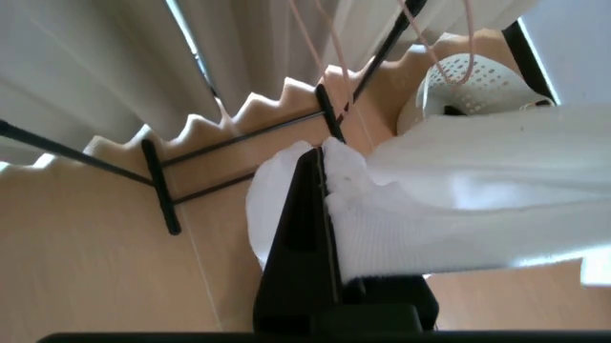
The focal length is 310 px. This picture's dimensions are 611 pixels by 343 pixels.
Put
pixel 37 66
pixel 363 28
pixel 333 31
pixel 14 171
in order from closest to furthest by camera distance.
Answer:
1. pixel 37 66
2. pixel 333 31
3. pixel 363 28
4. pixel 14 171

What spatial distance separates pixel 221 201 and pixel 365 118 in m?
0.72

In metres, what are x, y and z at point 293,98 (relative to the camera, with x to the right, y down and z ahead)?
(-0.040, -0.325, 1.382)

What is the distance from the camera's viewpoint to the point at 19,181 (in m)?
1.23

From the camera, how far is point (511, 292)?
1318 mm

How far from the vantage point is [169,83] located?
1.01 metres

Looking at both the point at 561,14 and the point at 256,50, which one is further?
the point at 561,14

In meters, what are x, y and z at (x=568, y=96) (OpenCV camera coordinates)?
(1.158, -0.327, 1.336)

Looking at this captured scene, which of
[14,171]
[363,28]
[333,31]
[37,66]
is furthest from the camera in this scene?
[14,171]

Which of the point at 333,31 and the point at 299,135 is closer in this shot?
the point at 333,31

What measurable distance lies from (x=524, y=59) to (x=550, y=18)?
0.658 feet

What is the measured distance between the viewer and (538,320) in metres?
1.30

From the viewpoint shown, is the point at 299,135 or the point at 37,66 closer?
the point at 37,66

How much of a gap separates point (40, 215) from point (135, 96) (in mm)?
746

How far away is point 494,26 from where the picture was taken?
57.63 inches

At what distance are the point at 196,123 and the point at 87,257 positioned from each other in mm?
677

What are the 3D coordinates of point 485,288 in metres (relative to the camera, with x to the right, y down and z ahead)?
(0.781, 0.499, 1.314)

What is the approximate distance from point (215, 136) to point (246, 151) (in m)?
0.15

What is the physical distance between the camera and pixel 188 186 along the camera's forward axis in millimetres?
1275

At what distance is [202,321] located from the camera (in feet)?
3.93

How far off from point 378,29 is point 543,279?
127.7cm

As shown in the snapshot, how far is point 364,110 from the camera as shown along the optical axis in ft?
4.59

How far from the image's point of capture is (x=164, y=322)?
3.885 feet
